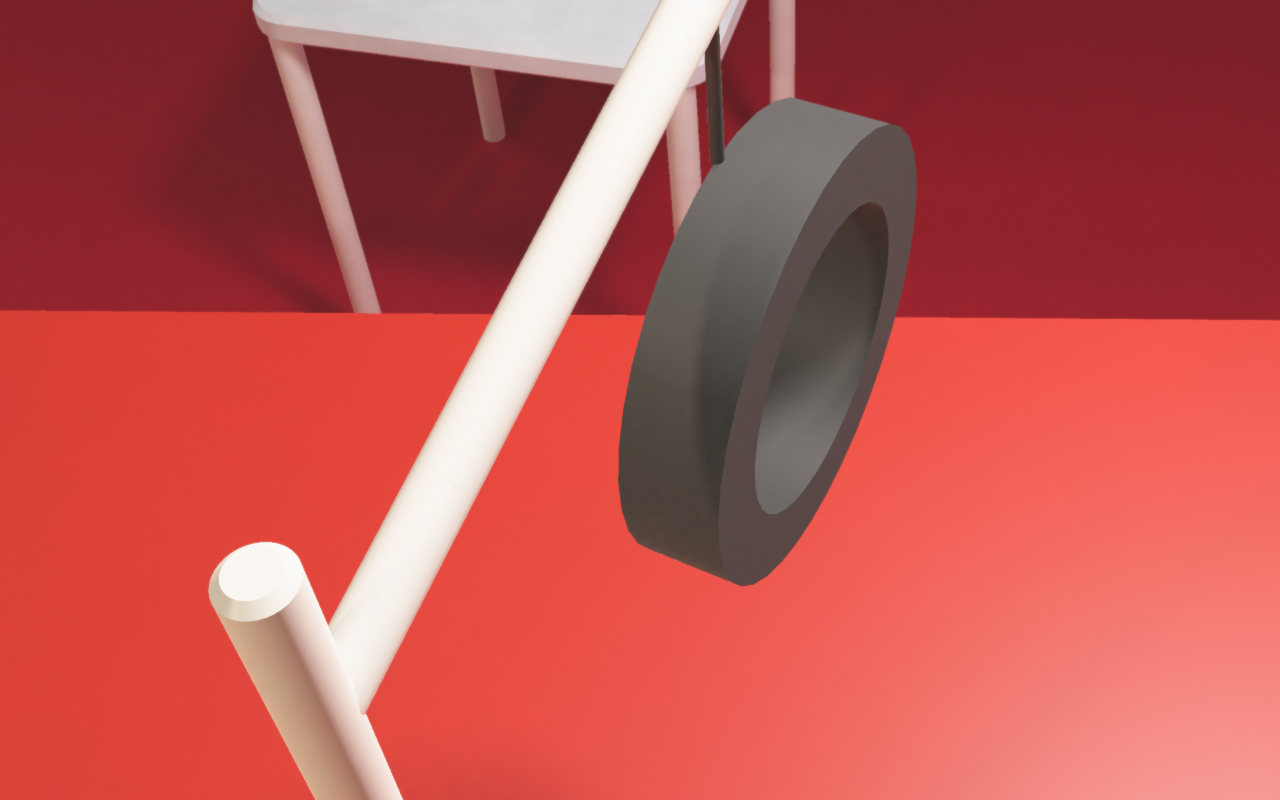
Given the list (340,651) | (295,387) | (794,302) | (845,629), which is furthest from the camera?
(295,387)

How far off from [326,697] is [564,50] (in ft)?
3.666

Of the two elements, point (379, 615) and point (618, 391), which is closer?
point (379, 615)

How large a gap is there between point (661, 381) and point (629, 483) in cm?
2.7

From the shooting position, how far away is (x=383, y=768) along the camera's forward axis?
25.1 centimetres

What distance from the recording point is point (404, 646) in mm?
580

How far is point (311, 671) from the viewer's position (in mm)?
219

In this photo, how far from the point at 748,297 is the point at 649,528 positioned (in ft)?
0.202

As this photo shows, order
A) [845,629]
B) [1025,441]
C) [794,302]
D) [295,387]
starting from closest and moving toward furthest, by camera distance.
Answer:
[794,302], [845,629], [1025,441], [295,387]

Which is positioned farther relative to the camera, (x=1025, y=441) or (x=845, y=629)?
(x=1025, y=441)

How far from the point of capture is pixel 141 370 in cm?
68.5

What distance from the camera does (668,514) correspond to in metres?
0.323

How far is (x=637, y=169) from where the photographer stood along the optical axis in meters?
0.266

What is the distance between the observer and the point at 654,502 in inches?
12.70

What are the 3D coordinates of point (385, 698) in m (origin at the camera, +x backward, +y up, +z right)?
(-0.565, -0.112, -0.095)

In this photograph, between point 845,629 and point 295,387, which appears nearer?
point 845,629

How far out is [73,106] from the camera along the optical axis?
6.729ft

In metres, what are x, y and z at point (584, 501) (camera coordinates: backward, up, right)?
(-0.618, -0.042, -0.023)

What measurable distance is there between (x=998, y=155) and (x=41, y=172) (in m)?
1.224

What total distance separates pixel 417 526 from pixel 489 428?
0.020m

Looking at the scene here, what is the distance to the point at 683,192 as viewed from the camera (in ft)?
4.505

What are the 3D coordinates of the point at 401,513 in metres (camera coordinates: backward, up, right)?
(-0.244, -0.018, -0.039)

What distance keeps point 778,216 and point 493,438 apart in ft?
0.285
